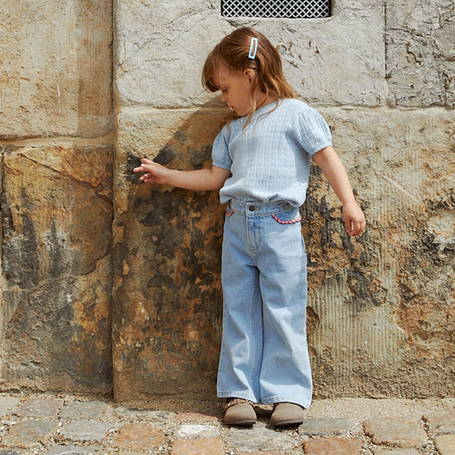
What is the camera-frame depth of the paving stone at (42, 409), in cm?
238.9
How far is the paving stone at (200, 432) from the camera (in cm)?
214.6
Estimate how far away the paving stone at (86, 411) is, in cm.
237.3
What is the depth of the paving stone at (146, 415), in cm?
232.8
